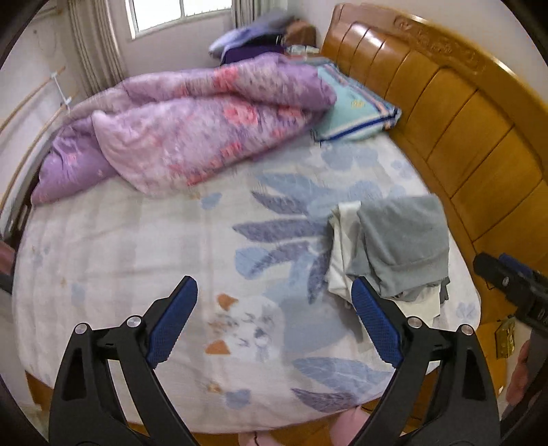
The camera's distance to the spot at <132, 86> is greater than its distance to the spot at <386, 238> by 17.5 inches.
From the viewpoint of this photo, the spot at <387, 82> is 27.1 inches away.
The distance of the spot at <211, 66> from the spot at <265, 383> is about 128.4 inches.
